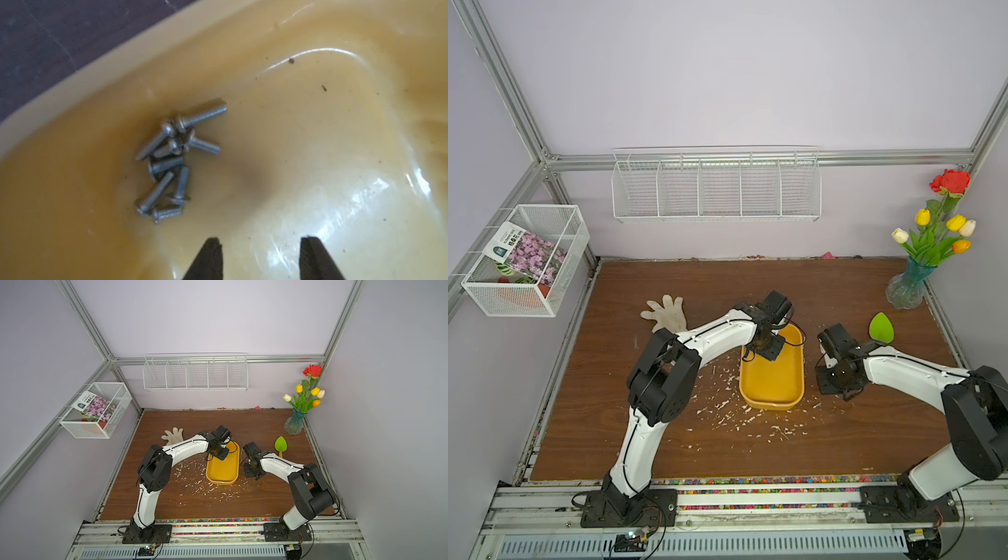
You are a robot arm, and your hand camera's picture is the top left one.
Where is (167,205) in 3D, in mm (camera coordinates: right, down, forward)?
(-27, 29, 133)

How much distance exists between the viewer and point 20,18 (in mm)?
126

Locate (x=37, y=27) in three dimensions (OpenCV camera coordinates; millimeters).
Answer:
(-86, -51, 126)

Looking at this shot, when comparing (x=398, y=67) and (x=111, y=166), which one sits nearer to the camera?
(x=398, y=67)

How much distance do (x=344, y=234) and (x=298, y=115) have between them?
0.06 meters

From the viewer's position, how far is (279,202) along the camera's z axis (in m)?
0.13

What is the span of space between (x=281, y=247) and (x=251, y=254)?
16 millimetres

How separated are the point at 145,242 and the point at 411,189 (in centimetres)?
13.6

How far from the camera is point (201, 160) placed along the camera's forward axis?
12.7 centimetres

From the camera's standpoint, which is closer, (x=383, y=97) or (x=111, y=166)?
(x=383, y=97)

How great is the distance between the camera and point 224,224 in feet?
0.44

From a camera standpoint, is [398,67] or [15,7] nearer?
[398,67]

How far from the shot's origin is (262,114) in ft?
0.39

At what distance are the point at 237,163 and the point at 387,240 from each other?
85 millimetres

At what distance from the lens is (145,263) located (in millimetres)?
141

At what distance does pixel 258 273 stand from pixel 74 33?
0.14 meters

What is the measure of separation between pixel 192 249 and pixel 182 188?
0.03 meters

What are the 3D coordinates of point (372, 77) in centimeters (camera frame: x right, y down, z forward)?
(7.1, -2.8, 10.8)

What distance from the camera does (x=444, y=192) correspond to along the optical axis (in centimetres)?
11.3

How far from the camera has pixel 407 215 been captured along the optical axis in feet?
0.40

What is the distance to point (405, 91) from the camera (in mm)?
105
